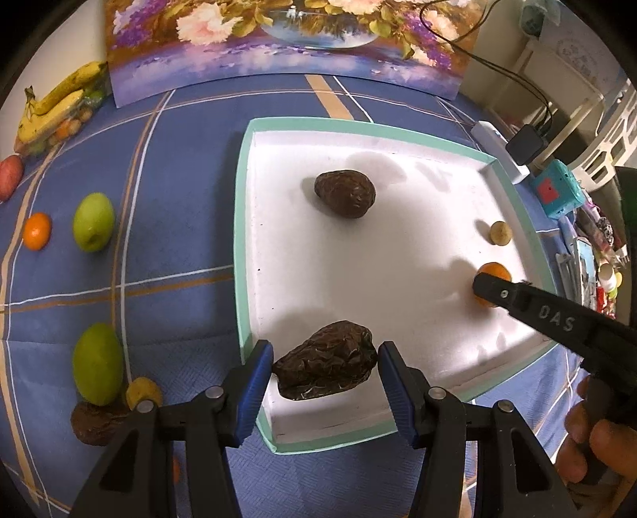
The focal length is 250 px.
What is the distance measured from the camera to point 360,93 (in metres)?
0.277

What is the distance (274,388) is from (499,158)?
420mm

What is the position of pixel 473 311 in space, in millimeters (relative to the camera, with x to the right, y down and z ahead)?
(127, 40, 169)

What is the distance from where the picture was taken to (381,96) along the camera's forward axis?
28.8 centimetres

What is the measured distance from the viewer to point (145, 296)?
135mm

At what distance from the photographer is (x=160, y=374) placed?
117 mm

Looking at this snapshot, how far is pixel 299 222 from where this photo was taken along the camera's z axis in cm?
17.3

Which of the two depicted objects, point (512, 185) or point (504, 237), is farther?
point (512, 185)

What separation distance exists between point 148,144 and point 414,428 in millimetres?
296

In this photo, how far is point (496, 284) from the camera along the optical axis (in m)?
0.134

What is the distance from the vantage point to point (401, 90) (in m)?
0.320

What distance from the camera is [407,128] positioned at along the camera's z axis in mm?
256

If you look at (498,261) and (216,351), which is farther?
(498,261)

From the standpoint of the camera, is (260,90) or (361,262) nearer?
(361,262)

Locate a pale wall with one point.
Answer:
(59, 52)

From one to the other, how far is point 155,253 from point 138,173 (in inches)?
3.70

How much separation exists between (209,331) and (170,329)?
1.10 inches

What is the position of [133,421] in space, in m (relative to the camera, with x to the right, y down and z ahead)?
(-0.061, 0.050, 0.049)
